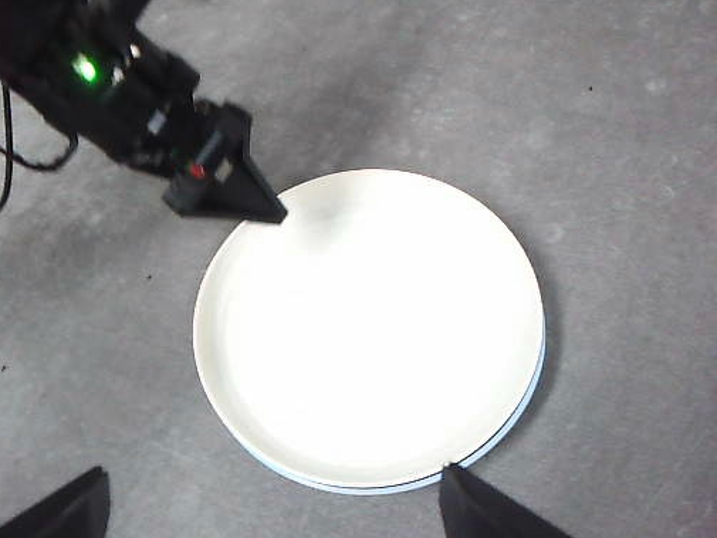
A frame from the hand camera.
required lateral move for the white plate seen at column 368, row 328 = right
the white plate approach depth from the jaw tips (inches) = 10.8
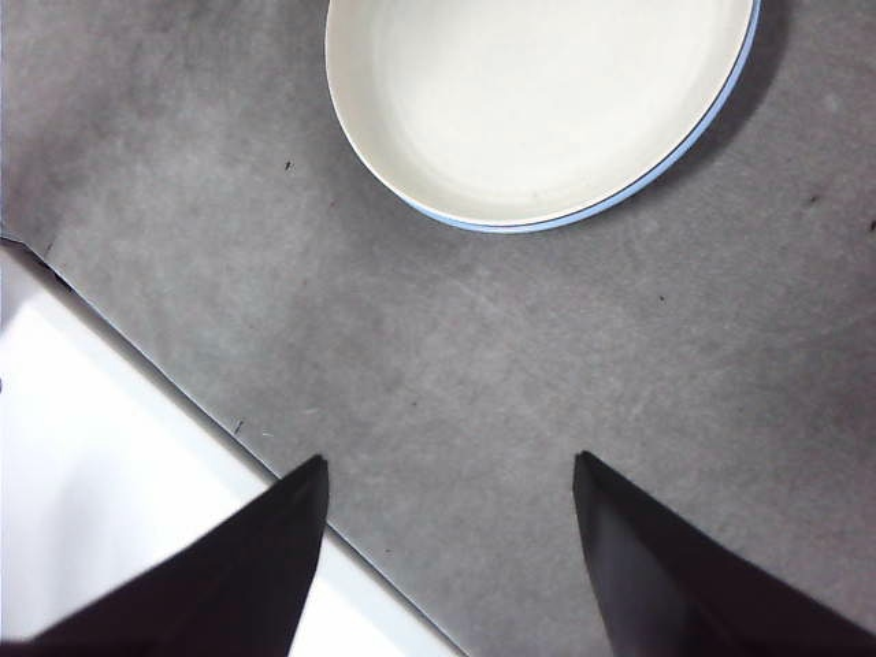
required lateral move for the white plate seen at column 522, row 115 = right
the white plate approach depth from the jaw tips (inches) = 8.8
